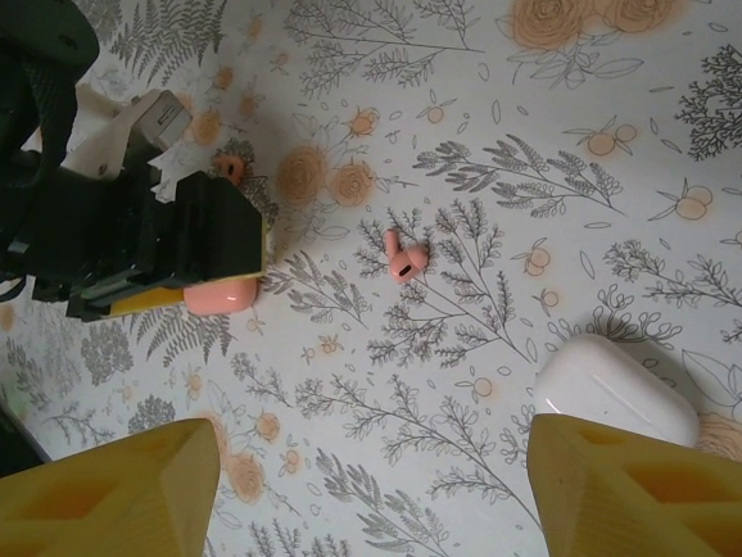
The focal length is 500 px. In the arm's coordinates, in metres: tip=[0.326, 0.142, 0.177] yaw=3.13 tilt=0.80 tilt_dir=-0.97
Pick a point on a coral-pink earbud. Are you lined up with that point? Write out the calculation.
Coral-pink earbud: at (407, 262)
Going straight down, the gripper lands at: (545, 382)
Offset right in the picture ≈ -0.067 m
Offset up in the picture ≈ 0.060 m
Picture right, in the arm's axes = (cos(yaw), sin(yaw)) = (cos(3.13), sin(3.13)) = (-1.000, 0.012)
Picture up, in the arm's axes = (-sin(yaw), cos(yaw)) = (-0.012, -1.000)
Move = offset right × picture right + offset up × picture up = -0.067 × (-1.000, 0.012) + 0.060 × (-0.012, -1.000) = (0.066, -0.061) m
Goal = tip + move = (0.326, 0.142) + (0.066, -0.061) = (0.392, 0.081) m
Distance to move = √(0.066² + (-0.061)²) = 0.090 m
Lined up (within 0.02 m)? 0.090 ≥ 0.02, so no
